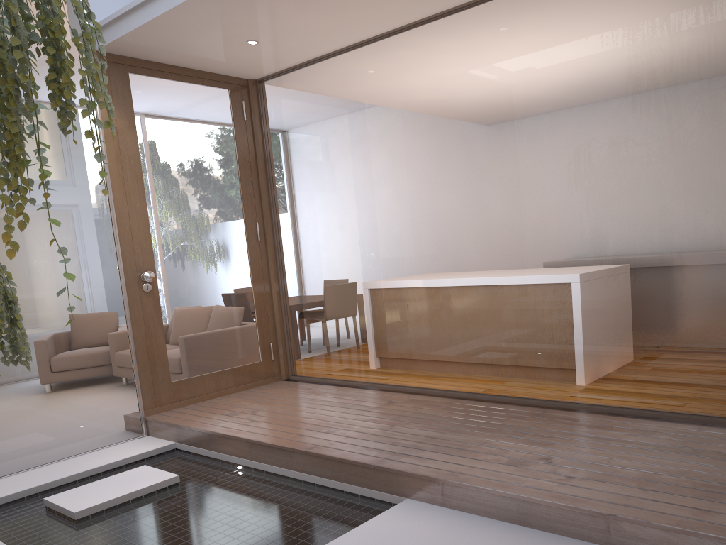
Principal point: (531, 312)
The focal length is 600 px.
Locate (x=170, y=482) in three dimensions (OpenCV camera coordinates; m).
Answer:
(-1.99, 0.95, 3.32)

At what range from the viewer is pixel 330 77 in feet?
14.2

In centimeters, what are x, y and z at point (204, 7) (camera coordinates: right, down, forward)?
(-188, -172, 337)

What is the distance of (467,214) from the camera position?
382cm

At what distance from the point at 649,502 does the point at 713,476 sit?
1.16ft

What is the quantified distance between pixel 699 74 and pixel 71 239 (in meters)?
3.91

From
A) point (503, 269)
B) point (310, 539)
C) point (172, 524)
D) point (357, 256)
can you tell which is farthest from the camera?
point (357, 256)

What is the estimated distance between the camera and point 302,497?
3.03 m

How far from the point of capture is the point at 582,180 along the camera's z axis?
3.34 meters

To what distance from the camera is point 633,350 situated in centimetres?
331

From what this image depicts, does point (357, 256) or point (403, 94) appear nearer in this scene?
point (403, 94)

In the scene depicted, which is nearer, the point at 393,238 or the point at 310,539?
the point at 310,539

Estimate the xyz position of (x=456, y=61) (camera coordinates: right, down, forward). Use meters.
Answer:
(-0.49, -1.56, 3.70)

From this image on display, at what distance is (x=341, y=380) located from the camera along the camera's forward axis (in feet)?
15.5

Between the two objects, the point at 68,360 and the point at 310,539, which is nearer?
the point at 310,539

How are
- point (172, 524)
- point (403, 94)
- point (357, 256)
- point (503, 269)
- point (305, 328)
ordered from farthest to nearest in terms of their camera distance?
point (305, 328), point (357, 256), point (403, 94), point (503, 269), point (172, 524)

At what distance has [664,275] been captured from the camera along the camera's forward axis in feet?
10.3

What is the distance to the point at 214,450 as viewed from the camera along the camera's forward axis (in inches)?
147

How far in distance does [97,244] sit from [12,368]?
2.93ft

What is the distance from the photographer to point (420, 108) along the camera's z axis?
3909 millimetres

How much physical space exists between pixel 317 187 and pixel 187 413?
186cm

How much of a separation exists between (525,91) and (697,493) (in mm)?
2399

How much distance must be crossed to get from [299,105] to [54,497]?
3.00m
